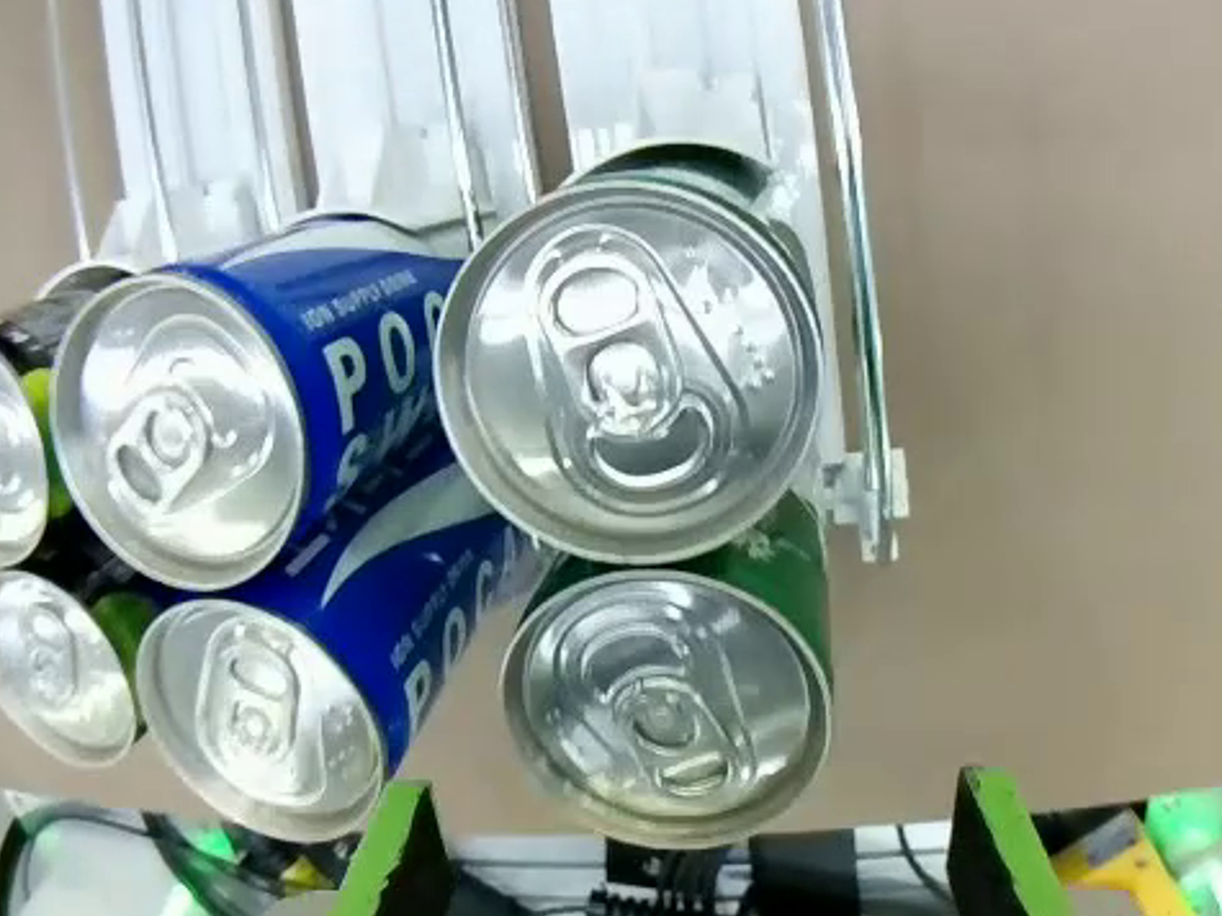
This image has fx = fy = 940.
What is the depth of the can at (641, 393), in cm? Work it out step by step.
Physical size ≈ 5.1 cm
Endpoints: (571, 180), (694, 551)
Size in the image = sqrt((694 - 571)^2 + (551 - 180)^2) = 391 px
Depth = focal length * physical size / size in the image = 940 * 5.1 / 391 = 12.3 cm
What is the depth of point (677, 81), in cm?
22.6
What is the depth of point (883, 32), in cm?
22.2
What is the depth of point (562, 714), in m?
0.140
